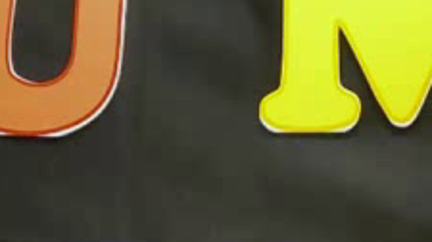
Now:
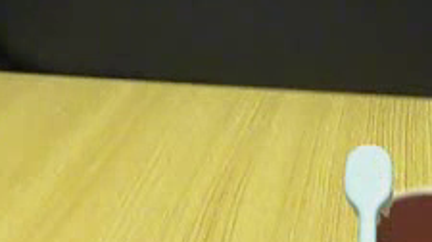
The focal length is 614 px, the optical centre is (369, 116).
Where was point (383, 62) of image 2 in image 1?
out of view
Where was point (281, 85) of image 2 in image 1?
out of view
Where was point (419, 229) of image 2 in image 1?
out of view
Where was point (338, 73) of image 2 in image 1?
out of view
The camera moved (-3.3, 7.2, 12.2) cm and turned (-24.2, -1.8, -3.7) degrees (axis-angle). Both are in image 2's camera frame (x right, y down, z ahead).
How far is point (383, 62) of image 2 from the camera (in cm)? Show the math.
In image 1: out of view, so can't triangulate
Estimated depth: about 57.8 cm
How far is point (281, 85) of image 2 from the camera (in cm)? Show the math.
In image 1: out of view, so can't triangulate
Estimated depth: about 59.5 cm
